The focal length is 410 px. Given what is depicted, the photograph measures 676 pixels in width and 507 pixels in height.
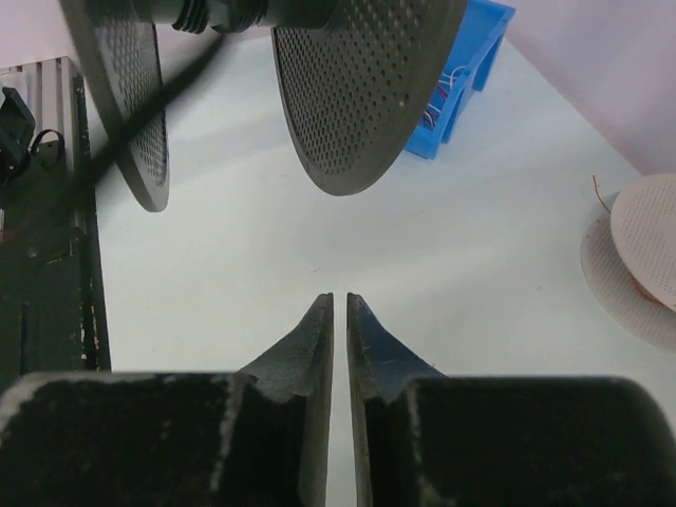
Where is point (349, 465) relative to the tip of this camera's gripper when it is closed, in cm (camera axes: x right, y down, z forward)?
(0.7, 17.4, 22.5)

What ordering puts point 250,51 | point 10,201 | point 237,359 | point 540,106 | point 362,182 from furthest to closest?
point 250,51 > point 540,106 > point 10,201 > point 237,359 > point 362,182

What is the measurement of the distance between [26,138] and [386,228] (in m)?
0.421

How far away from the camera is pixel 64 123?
60.7 centimetres

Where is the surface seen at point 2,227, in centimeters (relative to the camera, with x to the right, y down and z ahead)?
(-41.4, -3.5, 49.7)

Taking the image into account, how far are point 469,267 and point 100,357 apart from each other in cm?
41.5

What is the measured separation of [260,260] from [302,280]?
57mm

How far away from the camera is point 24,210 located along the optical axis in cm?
50.6

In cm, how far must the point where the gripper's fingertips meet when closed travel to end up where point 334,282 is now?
32.3

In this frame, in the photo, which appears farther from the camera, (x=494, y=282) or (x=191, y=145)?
(x=191, y=145)

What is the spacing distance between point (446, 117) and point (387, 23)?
429mm

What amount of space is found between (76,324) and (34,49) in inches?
20.03

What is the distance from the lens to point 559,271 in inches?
18.96

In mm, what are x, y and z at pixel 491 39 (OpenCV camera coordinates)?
(194, -283, 534)

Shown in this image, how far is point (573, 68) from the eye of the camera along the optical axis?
625 mm

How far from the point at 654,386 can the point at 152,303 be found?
535 mm

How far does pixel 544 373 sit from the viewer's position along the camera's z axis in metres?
0.419

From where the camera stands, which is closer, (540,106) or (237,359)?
(237,359)

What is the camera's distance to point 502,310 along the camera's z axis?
456 mm

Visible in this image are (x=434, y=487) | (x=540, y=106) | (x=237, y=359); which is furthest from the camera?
(x=540, y=106)

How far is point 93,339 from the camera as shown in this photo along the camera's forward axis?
0.438 metres

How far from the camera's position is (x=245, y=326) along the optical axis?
44.4 centimetres

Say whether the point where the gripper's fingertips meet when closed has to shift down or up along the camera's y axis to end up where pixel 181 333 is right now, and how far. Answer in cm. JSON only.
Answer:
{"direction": "down", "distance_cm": 6.5}

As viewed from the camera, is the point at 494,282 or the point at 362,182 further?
the point at 494,282

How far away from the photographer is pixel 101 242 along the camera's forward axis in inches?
19.61

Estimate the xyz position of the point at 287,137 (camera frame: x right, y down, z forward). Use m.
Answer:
(-0.079, -0.169, 0.589)

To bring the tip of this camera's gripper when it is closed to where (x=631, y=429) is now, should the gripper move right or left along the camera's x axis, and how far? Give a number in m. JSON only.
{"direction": "right", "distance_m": 0.024}
